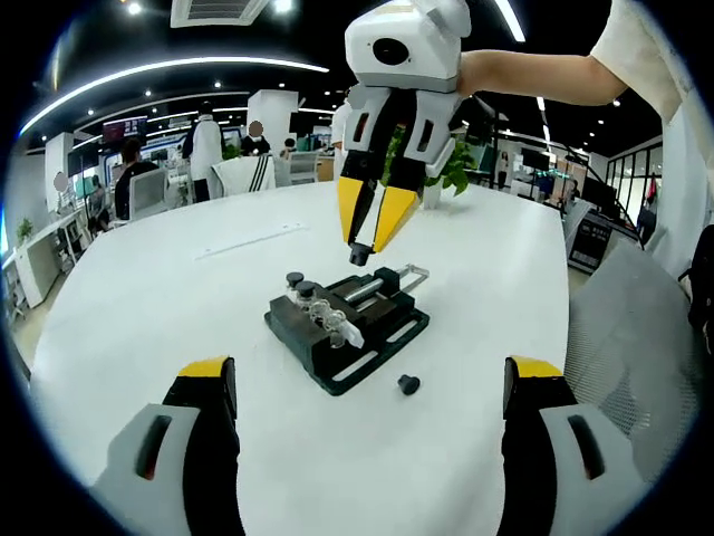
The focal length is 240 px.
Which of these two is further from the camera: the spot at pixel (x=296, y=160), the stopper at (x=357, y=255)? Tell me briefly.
The spot at pixel (x=296, y=160), it's more distant.
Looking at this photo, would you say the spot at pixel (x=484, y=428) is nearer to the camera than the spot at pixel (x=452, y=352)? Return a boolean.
true
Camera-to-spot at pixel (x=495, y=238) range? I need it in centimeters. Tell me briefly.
Approximately 56.8 centimetres.
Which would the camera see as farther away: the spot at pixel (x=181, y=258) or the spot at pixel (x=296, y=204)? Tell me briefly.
The spot at pixel (x=296, y=204) is further away.
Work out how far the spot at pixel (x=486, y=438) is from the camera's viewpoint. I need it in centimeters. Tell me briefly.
13.3 centimetres, roughly.
